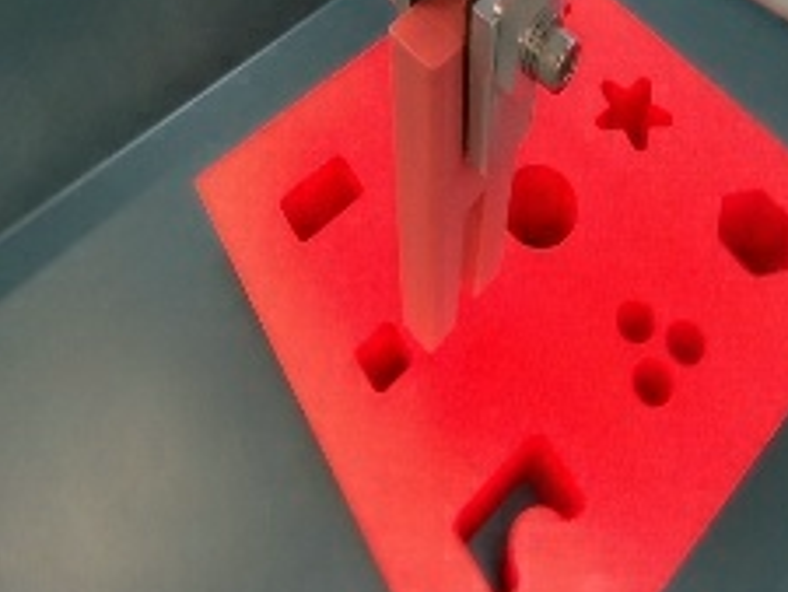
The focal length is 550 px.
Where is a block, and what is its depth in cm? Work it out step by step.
Pixel: (670, 285)
Edges: (343, 490), (703, 79)
Apparent span = √((703 − 343)² + (490 − 79)²) = 546 px
True span ≈ 22.6 cm
Distance = focal length × true span / apparent span = 550 × 22.6 / 546 = 22.8 cm
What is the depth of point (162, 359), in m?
0.280
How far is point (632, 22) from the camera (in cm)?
29.8
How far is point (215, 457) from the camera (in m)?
0.257
